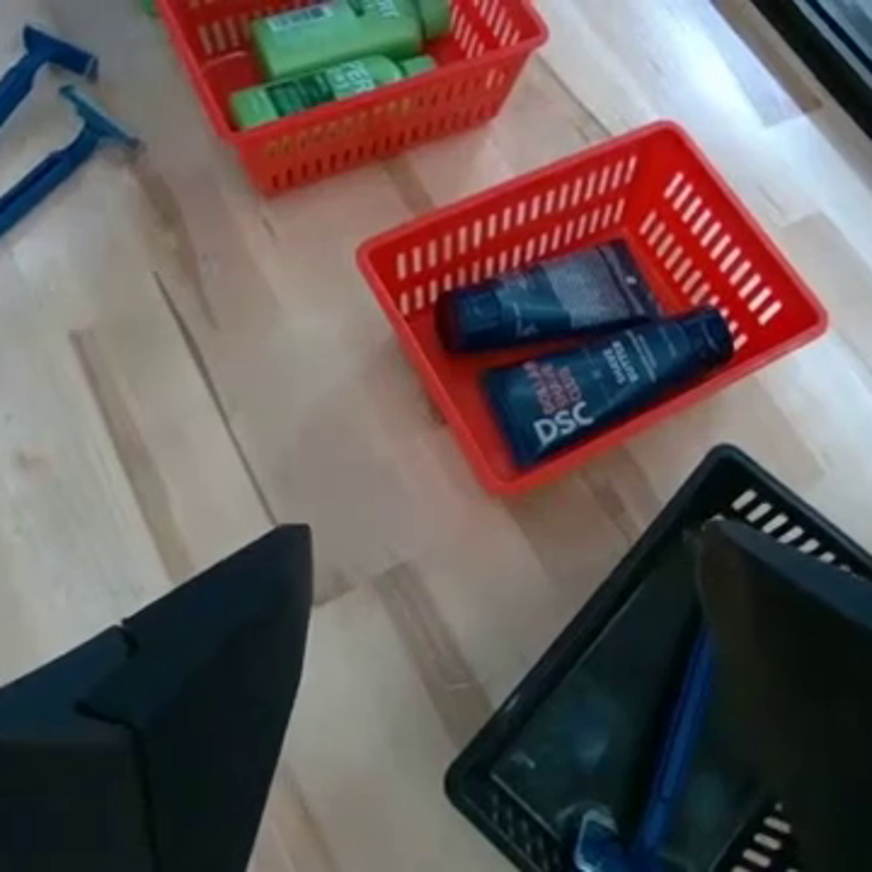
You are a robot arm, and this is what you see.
[request] Which side of the frame should the arm head for if it wants to avoid the blue razor at (30, 192): right or left? Format: JSON
[reply] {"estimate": "right"}
[request] If this image were displayed normally, would the part of the red basket at (638, 192) show up on the right or left half? Format: JSON
[reply] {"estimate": "right"}
